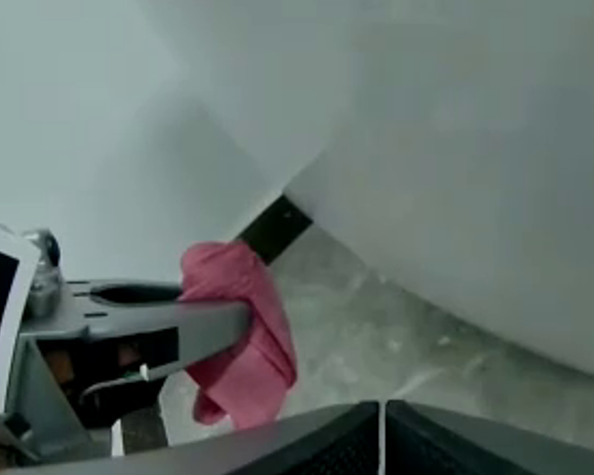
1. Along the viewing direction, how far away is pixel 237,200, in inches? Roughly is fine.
Pixel 237,200 sits about 24 in away.
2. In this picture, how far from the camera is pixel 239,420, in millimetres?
Estimated at 203 mm.
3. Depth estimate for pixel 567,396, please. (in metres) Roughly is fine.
0.22 m from the camera.
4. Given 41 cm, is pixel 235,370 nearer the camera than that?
Yes
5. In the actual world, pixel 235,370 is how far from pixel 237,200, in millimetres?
Best guess: 424 mm.
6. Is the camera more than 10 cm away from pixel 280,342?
Yes
